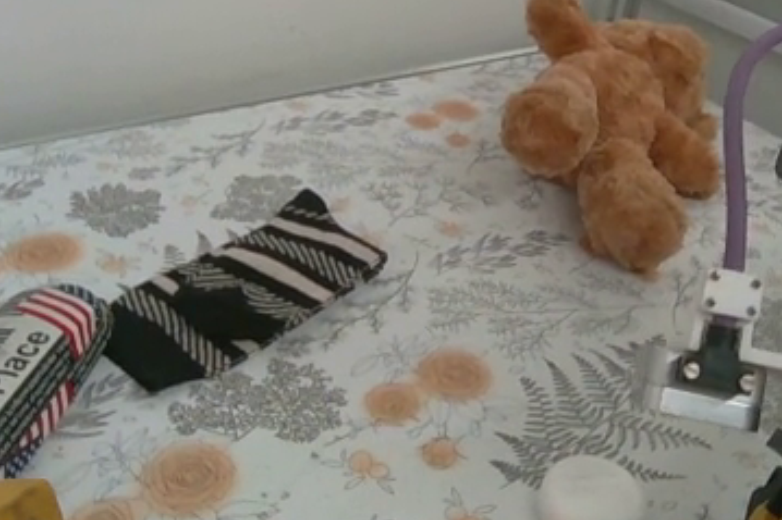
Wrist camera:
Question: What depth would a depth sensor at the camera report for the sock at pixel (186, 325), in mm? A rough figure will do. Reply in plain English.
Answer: Roughly 456 millimeters.

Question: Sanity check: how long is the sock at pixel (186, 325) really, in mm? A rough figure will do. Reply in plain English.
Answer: Maybe 157 millimeters.

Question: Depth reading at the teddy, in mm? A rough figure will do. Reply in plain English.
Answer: Roughly 610 millimeters.

